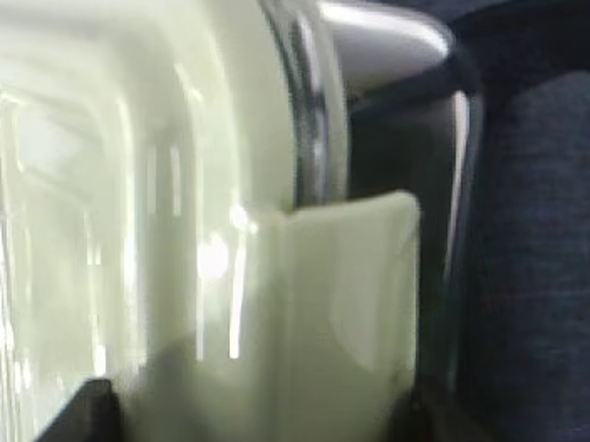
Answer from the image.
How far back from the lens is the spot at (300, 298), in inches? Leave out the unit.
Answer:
3.5
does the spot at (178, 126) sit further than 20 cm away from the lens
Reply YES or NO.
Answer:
NO.
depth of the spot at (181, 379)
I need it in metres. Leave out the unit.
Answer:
0.097
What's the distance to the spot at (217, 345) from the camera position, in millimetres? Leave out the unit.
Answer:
93
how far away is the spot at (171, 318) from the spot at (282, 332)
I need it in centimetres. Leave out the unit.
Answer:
1.4
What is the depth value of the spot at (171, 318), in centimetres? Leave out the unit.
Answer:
9.6
